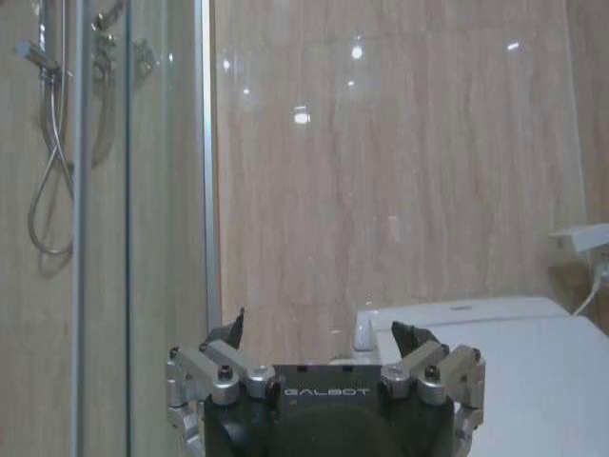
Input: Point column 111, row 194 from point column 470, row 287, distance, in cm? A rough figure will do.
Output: 86 centimetres
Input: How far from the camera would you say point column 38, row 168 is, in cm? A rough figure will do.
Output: 90 centimetres
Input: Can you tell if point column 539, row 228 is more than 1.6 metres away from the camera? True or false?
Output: False
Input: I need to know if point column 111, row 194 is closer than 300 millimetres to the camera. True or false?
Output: False
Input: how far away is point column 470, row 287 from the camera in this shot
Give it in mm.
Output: 854 millimetres
